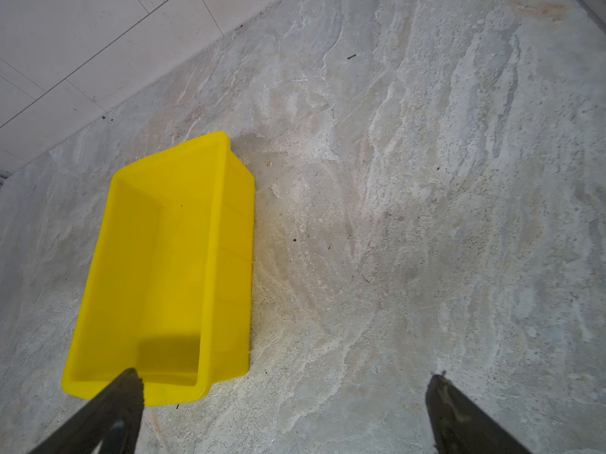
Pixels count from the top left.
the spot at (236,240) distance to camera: 10 inches
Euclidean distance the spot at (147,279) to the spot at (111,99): 16 inches
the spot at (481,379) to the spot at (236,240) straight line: 9 inches
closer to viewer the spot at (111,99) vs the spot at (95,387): the spot at (95,387)
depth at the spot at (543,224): 8 inches
